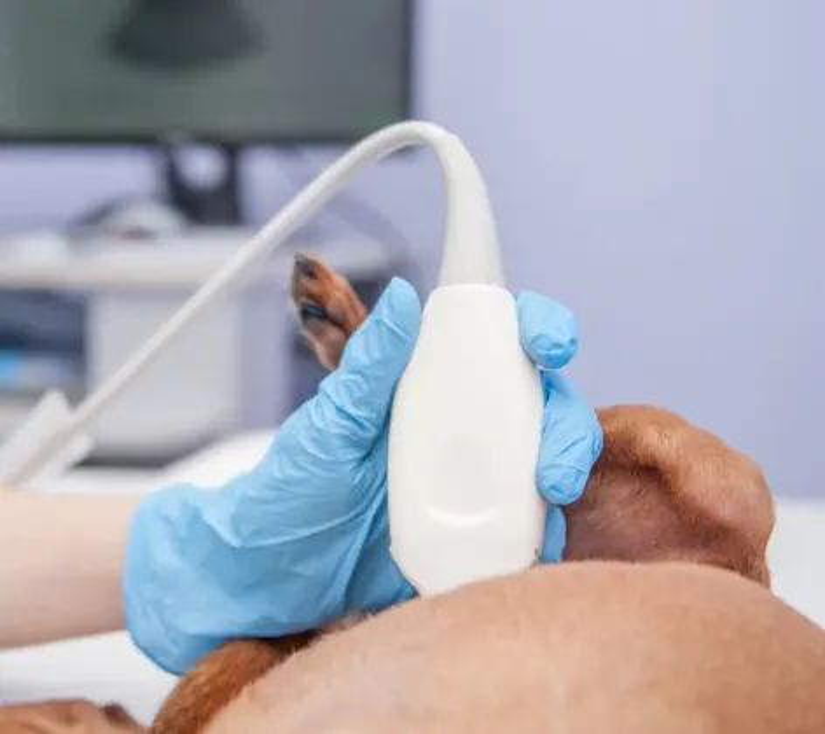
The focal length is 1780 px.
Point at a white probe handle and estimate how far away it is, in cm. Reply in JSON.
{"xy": [465, 446], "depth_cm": 59.4}
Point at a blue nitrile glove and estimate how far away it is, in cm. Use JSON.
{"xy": [324, 500], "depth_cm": 63.4}
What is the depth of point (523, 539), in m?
0.592
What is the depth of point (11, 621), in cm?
69.9
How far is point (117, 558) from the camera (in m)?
0.697
